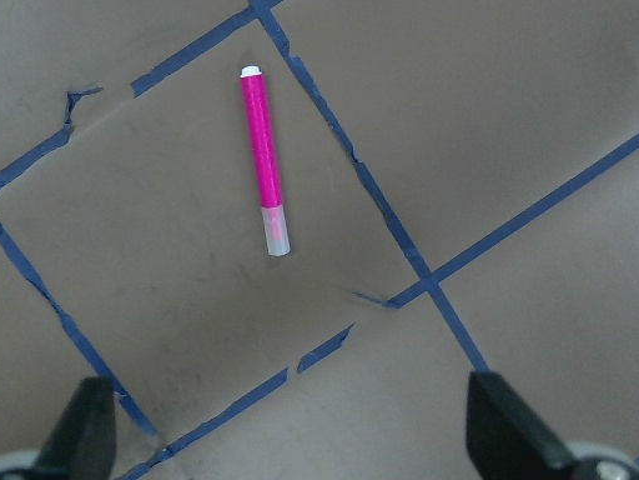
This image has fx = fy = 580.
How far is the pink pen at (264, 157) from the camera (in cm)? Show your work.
True span: about 13.5 cm
Edge pixels: (250, 66), (280, 255)
Span in the image = sqrt((280 - 250)^2 + (255 - 66)^2) = 191 px
Depth = focal length * true span / span in the image = 580 * 13.5 / 191 = 41.0 cm
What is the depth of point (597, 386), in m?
0.46
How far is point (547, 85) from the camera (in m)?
0.42
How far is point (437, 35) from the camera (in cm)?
41.0
